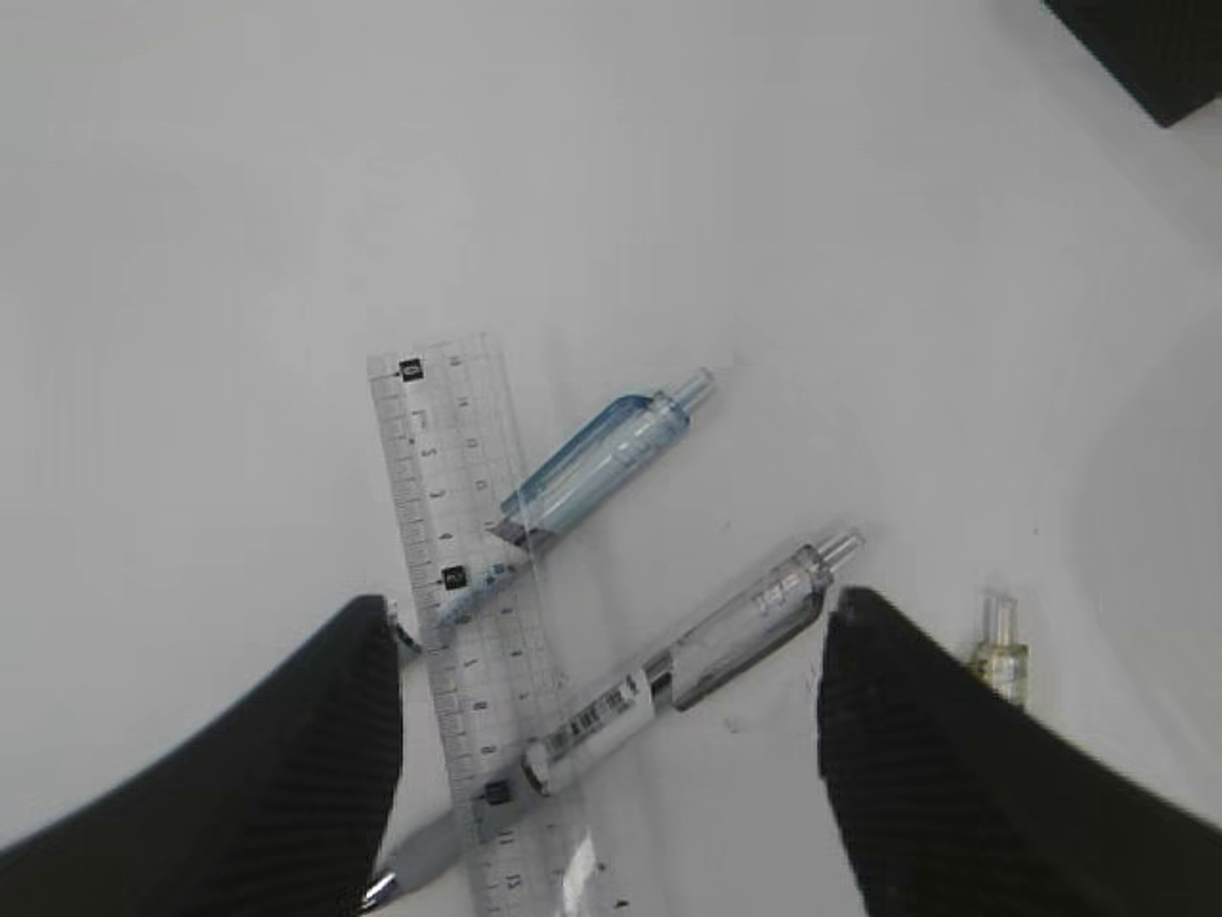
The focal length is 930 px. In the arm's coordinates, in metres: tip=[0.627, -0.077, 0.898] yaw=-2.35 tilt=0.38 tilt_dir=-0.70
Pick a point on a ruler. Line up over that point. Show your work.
Ruler: pixel (468, 633)
Where the gripper would land: (611, 507)
Offset right in the image: about -0.034 m
Offset up in the image: about -0.029 m
Image right, in the arm's axes = (cos(yaw), sin(yaw)) = (cos(-2.35), sin(-2.35)) = (-0.703, -0.711)
Image up, in the arm's axes = (-sin(yaw), cos(yaw)) = (0.711, -0.703)
Move = offset right * image right + offset up * image up = -0.034 * (-0.703, -0.711) + (-0.029) * (0.711, -0.703) = (0.003, 0.045) m
New position = tip + move = (0.627, -0.077) + (0.003, 0.045) = (0.630, -0.032) m
Distance to move = sqrt(0.003^2 + 0.045^2) = 0.045 m
Lined up before moving (within 0.02 m)? 0.045 >= 0.02, so no
